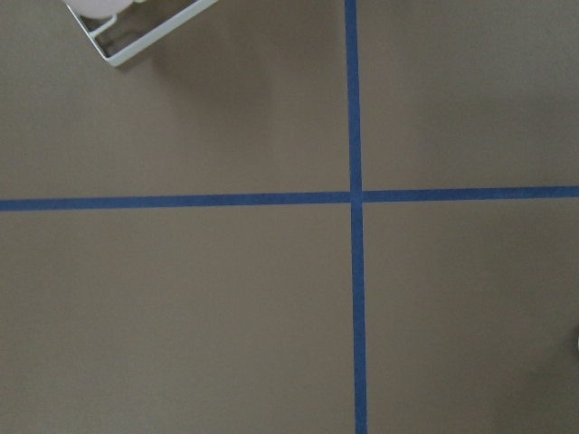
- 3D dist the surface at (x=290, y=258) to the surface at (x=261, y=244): 27 millimetres.
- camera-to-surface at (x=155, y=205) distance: 359 millimetres.
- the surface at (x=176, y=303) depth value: 357 millimetres.
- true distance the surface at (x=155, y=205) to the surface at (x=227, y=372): 155 millimetres.
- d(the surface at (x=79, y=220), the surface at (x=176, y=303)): 110 millimetres.
